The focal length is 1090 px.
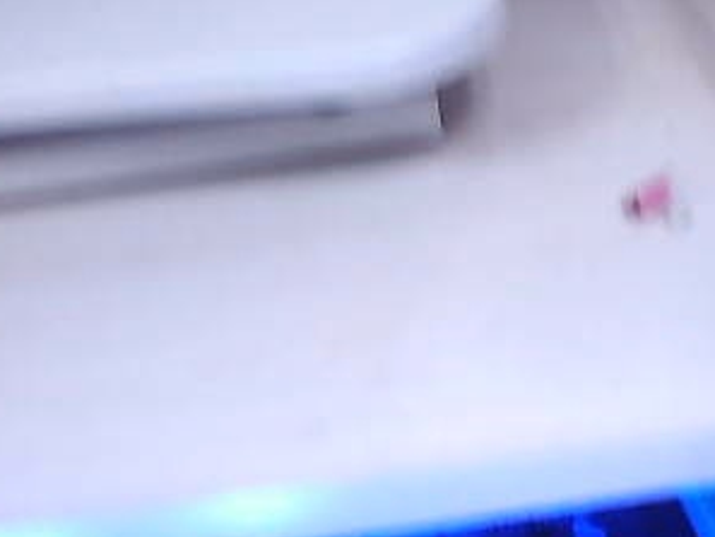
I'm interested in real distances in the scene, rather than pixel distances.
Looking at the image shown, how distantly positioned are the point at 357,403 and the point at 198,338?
0.064 metres

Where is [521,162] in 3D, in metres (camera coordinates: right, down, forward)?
(0.060, -0.039, 0.403)

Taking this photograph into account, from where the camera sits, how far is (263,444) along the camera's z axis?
31.2 centimetres

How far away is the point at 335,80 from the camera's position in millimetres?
375

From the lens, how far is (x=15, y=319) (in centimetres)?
37.7

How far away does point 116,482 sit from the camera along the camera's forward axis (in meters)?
0.310

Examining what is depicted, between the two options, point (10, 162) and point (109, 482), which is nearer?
point (109, 482)

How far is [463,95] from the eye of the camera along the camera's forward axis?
1.472 ft

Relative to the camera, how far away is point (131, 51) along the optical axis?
399 millimetres

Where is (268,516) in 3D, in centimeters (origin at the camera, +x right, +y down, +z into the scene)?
(-2.5, 6.8, 30.2)

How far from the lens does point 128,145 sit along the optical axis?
42.1 centimetres

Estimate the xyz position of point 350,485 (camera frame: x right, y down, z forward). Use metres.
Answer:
(-0.002, 0.059, 0.297)

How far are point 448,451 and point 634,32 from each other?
246 millimetres

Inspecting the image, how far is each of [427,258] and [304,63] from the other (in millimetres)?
76

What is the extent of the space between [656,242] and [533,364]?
6.8 cm

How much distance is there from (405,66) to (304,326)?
0.094 meters

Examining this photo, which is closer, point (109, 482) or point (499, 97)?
point (109, 482)

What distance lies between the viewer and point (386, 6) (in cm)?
39.4

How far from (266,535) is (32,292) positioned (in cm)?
13.4

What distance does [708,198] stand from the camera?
365 mm
